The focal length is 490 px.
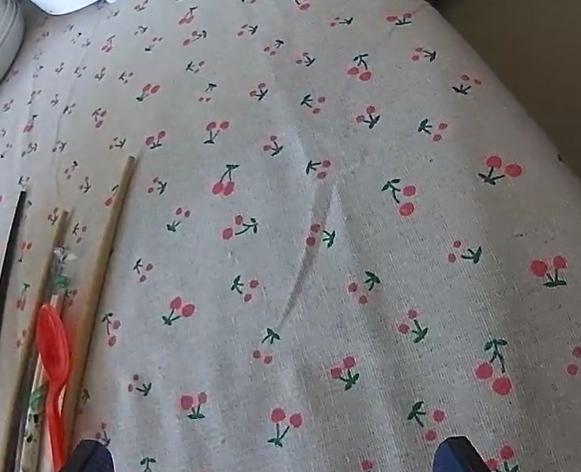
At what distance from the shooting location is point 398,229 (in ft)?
0.611

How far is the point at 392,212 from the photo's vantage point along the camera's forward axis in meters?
0.190

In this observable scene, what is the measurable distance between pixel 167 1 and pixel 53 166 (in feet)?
0.485

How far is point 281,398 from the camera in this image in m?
0.177

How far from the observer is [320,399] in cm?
17.1

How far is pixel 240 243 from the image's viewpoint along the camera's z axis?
214 millimetres

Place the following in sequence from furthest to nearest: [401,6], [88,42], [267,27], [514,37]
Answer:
1. [514,37]
2. [88,42]
3. [267,27]
4. [401,6]

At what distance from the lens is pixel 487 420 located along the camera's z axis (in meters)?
0.142

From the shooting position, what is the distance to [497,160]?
179 mm

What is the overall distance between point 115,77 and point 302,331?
0.235m

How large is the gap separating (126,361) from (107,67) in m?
0.222

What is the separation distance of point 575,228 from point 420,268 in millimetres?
61

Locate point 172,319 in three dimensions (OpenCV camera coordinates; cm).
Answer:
(-5.3, 3.7, 21.4)

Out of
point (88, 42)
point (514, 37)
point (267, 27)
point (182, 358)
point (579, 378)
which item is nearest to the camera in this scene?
point (579, 378)

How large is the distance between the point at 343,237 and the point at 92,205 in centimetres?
15.7

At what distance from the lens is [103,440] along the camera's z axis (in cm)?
20.2

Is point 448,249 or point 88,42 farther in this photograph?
point 88,42

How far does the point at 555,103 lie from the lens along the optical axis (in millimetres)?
511

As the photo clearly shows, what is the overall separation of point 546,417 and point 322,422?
8.0 centimetres

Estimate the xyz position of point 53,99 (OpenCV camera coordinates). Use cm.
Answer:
(-18.3, -11.4, 34.2)

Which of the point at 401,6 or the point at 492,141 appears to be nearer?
the point at 492,141

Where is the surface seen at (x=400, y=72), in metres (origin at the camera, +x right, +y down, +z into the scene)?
(0.051, -0.078, 0.218)

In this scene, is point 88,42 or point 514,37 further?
point 514,37
